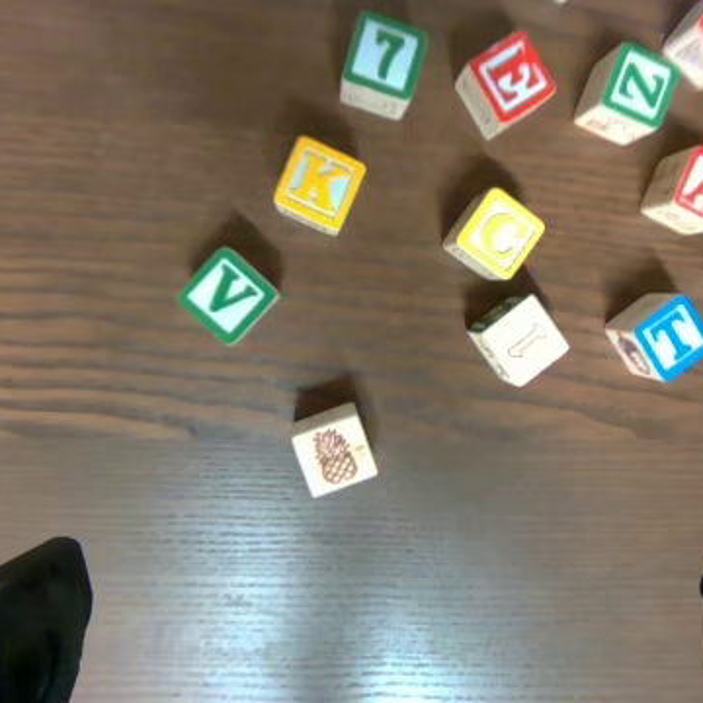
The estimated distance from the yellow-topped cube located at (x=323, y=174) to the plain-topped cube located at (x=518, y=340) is 109 mm.
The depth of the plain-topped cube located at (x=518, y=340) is 278 mm.
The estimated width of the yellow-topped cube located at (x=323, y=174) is 29 mm.
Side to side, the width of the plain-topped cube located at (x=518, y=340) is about 34 mm.
